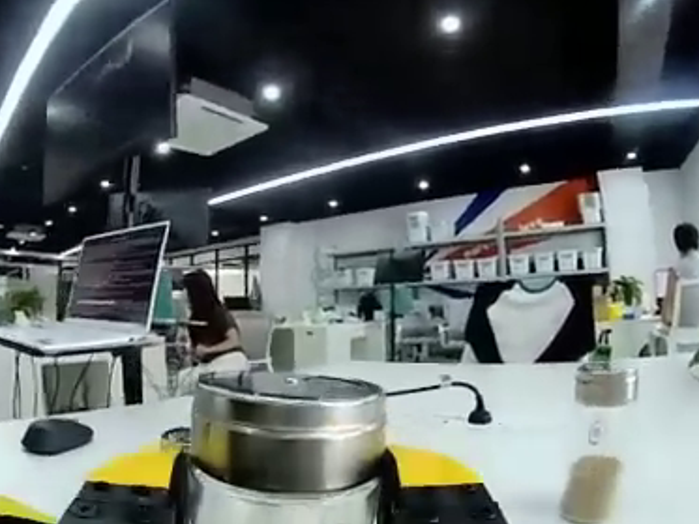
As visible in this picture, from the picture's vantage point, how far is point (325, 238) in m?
6.102

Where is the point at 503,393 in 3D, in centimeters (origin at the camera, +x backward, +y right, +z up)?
(-69.9, 30.6, -25.0)

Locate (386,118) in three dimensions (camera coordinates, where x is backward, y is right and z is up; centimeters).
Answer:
(-403.0, 43.4, 152.1)

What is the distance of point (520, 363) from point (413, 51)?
274.1cm

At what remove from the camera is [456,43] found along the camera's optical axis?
2822 millimetres

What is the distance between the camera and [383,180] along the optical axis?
566.7cm

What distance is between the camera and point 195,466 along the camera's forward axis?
0.086m

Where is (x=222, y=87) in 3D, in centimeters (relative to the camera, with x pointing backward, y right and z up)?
(-322.0, -110.7, 161.4)

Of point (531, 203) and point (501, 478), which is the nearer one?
point (501, 478)

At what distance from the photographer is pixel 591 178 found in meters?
4.415

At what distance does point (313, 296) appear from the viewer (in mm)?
6023

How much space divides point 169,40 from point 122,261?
49.3 centimetres

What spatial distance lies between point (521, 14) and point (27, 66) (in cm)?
355.9

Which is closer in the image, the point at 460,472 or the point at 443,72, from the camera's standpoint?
the point at 460,472

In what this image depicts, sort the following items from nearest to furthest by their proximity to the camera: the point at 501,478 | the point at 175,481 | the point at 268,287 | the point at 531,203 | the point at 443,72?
the point at 175,481, the point at 501,478, the point at 443,72, the point at 531,203, the point at 268,287

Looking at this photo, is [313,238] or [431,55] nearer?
[431,55]

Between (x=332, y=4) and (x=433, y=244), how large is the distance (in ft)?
11.707

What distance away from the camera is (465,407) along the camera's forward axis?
628 mm

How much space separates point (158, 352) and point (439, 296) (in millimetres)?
3948

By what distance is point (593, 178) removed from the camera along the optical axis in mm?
4402

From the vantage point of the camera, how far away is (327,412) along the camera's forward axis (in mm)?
83

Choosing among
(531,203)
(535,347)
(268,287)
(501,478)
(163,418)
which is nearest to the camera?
(501,478)

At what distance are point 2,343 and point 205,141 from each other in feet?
10.393
